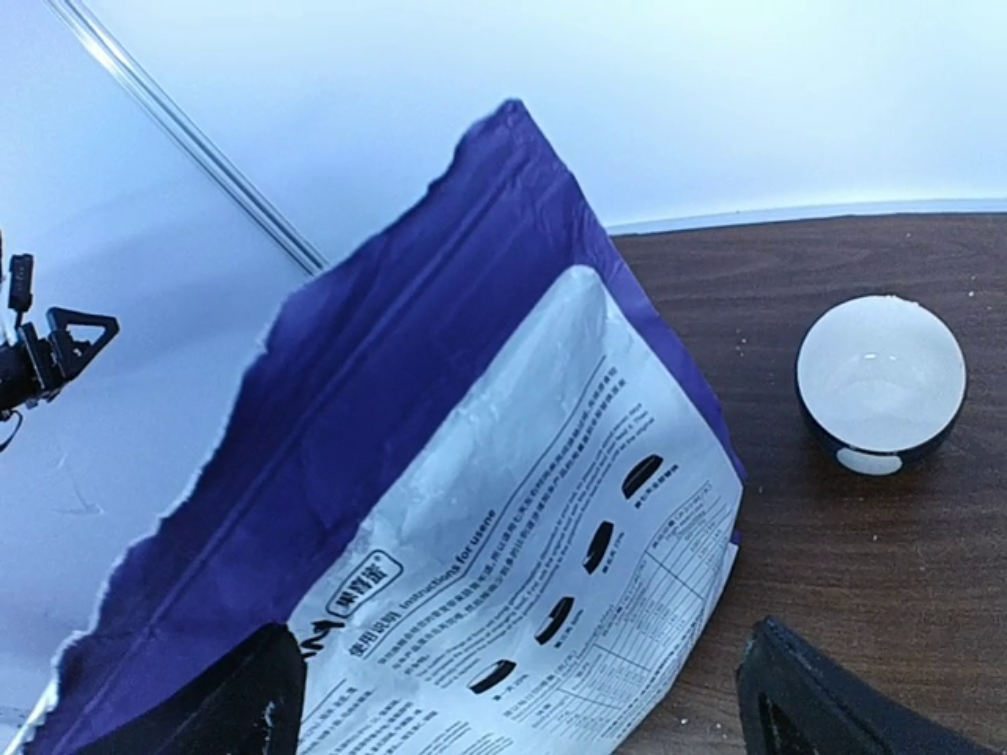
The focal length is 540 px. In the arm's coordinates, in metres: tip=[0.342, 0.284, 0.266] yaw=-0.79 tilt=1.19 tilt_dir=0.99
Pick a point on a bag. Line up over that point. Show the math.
Bag: pixel (469, 480)
Going straight down, the gripper lands at: (722, 711)
Offset right in the image ≈ -0.012 m
Offset up in the image ≈ 0.043 m
Image right, in the arm's axes = (cos(yaw), sin(yaw)) = (cos(-0.79), sin(-0.79)) = (0.704, -0.710)
Image up, in the arm's axes = (-sin(yaw), cos(yaw)) = (0.710, 0.704)
Move = offset right * image right + offset up * image up = -0.012 * (0.704, -0.710) + 0.043 * (0.710, 0.704) = (0.022, 0.039) m
Goal = tip + move = (0.342, 0.284) + (0.022, 0.039) = (0.364, 0.323) m
Distance to move = sqrt(0.022^2 + 0.039^2) = 0.045 m
Already lined up (within 0.02 m)? 0.045 >= 0.02, so no
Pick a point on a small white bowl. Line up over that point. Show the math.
Small white bowl: pixel (878, 360)
Going straight down, the gripper lands at: (722, 711)
Offset right in the image ≈ 0.158 m
Offset up in the image ≈ 0.180 m
Image right, in the arm's axes = (cos(yaw), sin(yaw)) = (cos(-0.79), sin(-0.79)) = (0.704, -0.710)
Image up, in the arm's axes = (-sin(yaw), cos(yaw)) = (0.710, 0.704)
Move = offset right * image right + offset up * image up = 0.158 * (0.704, -0.710) + 0.180 * (0.710, 0.704) = (0.239, 0.015) m
Goal = tip + move = (0.342, 0.284) + (0.239, 0.015) = (0.581, 0.299) m
Distance to move = sqrt(0.239^2 + 0.015^2) = 0.239 m
Already lined up (within 0.02 m)? 0.239 >= 0.02, so no
